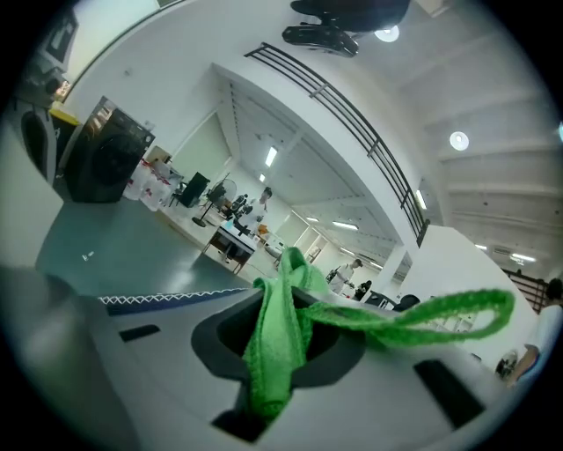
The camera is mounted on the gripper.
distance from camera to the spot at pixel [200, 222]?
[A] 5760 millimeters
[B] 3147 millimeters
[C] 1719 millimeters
[B]
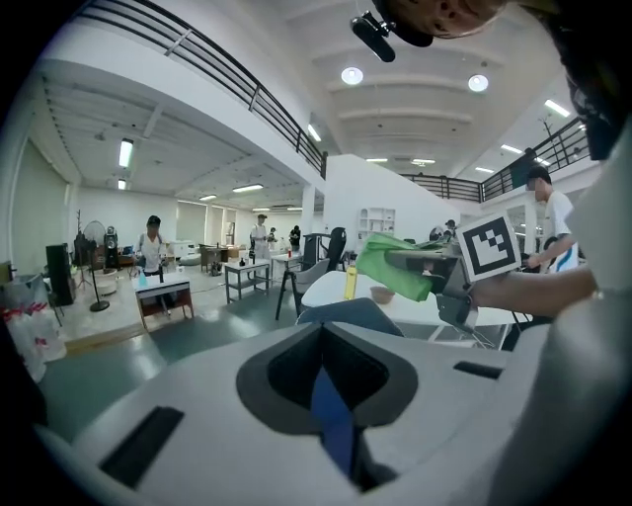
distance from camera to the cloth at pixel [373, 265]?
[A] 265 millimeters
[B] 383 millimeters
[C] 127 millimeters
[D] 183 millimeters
[A]
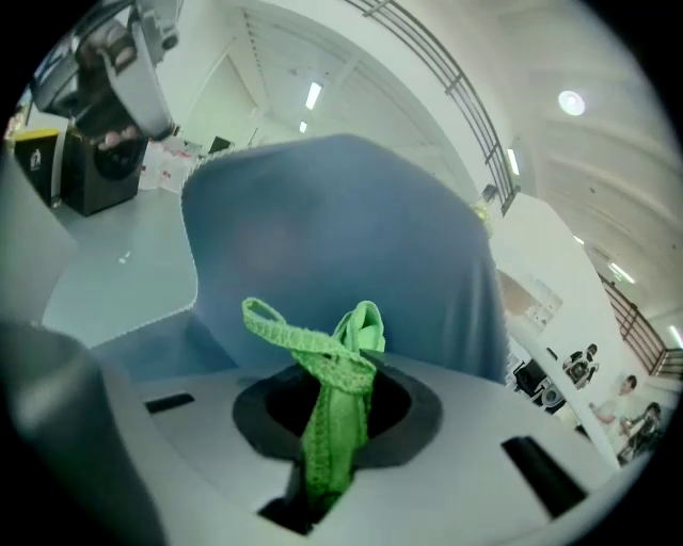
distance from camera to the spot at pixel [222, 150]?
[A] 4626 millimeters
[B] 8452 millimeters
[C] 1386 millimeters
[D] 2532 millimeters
[D]
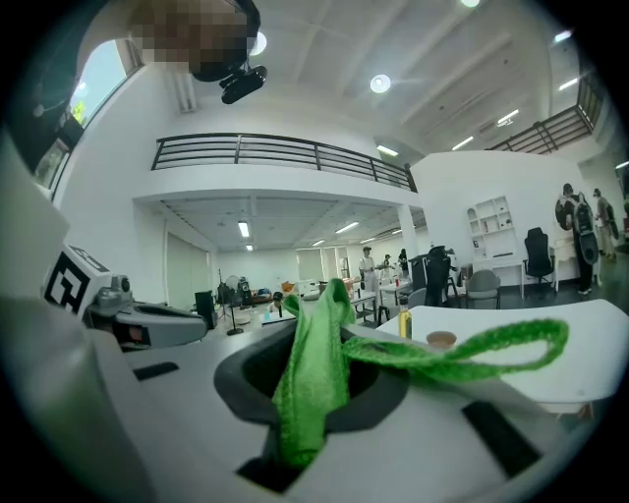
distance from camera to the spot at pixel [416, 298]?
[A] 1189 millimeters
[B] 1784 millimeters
[A]
